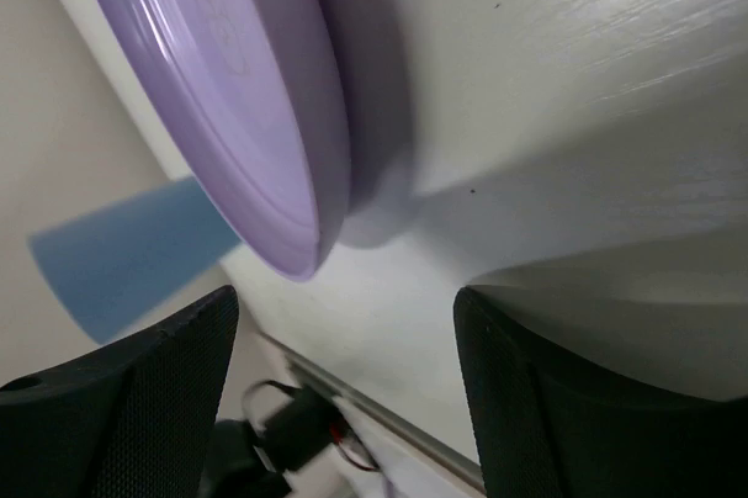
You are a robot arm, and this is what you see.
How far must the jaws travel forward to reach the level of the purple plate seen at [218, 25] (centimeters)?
11.2 cm.
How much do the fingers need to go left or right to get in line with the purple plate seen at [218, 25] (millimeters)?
Left 55 mm.
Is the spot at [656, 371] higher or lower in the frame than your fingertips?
Lower.
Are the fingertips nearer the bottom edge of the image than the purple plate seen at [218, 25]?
Yes.
